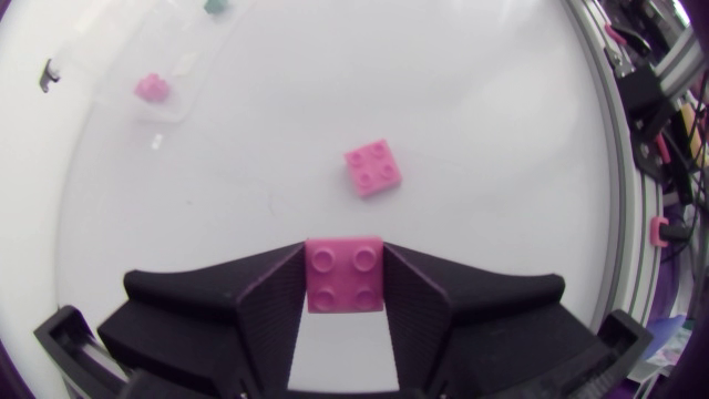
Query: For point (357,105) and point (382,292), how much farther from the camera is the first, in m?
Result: 0.112
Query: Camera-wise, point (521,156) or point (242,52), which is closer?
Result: point (521,156)
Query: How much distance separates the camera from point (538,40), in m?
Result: 0.195
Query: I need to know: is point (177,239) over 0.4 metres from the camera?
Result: no
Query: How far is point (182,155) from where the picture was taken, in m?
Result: 0.226
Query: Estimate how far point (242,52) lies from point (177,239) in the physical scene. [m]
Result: 0.219
